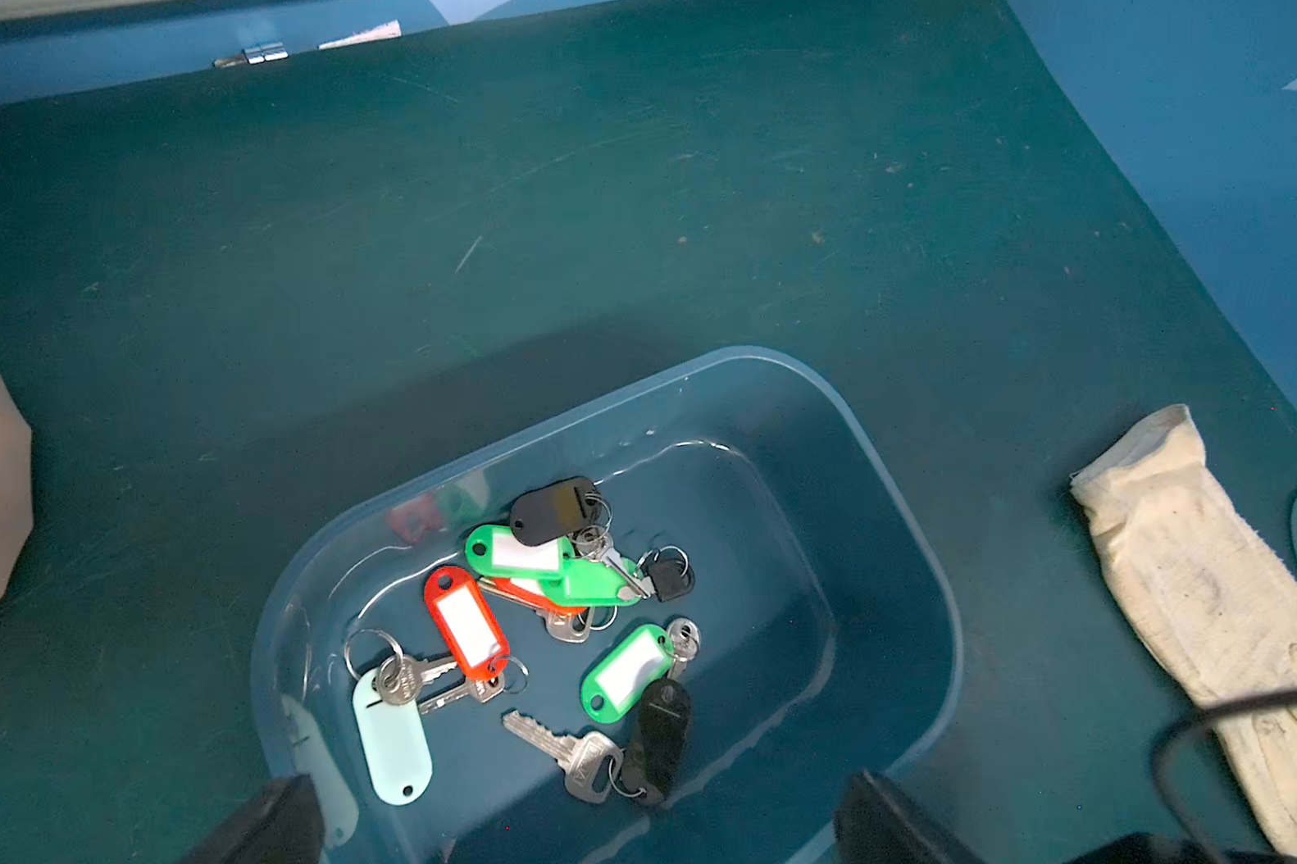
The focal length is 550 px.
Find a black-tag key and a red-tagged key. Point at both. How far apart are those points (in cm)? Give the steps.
Black-tag key: pixel (651, 761), depth ~ 22.7 cm
Red-tagged key: pixel (471, 630), depth ~ 22.7 cm
Difference across the image ~ 9.0 cm
Depth difference = 22.7 - 22.7 = 0.0 cm
Distance = sqrt(difference across the image**2 + depth difference**2) = sqrt(9.0**2 + 0.0**2) = 9.0 cm
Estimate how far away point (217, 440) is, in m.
0.230
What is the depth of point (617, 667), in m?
0.238
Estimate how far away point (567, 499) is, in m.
0.250
